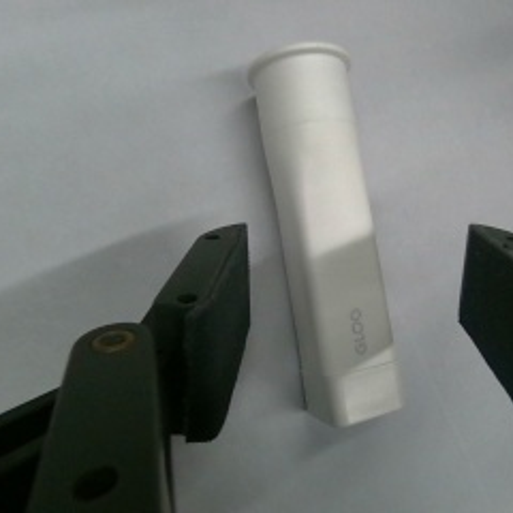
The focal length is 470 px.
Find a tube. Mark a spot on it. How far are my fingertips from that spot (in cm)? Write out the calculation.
Where the fingertips would meet: at (366, 264), depth: about 11.2 cm
Tube: at (332, 257), depth: about 10.9 cm
Forward = object depth - fingertip depth = 10.9 - 11.2 = -0.3 cm
Right of the fingertips: about -0.8 cm
Down from the fingertips: about -0.2 cm
Straight-line distance = sqrt(forward^2 + right^2 + down^2) = sqrt((-0.3)^2 + (-0.8)^2 + (-0.2)^2) = 0.9 cm
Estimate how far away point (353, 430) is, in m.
0.13
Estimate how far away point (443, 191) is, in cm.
15.2
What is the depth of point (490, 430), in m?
0.15
